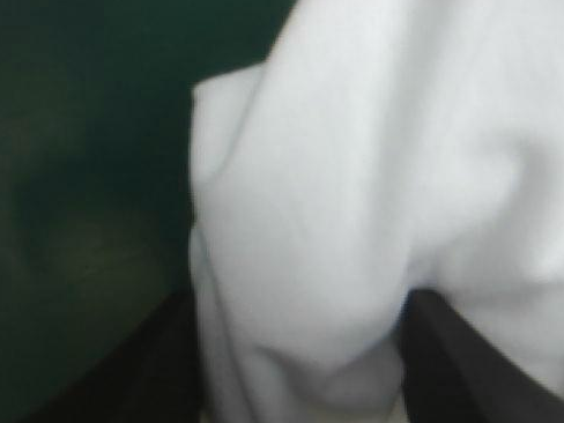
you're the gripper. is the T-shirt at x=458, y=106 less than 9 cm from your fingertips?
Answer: yep
